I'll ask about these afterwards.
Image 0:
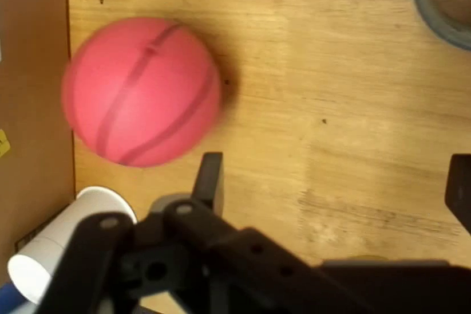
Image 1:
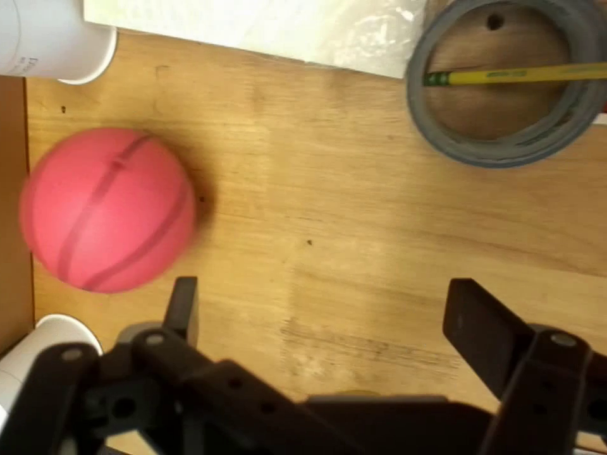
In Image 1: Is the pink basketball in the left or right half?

left

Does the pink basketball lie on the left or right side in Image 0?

left

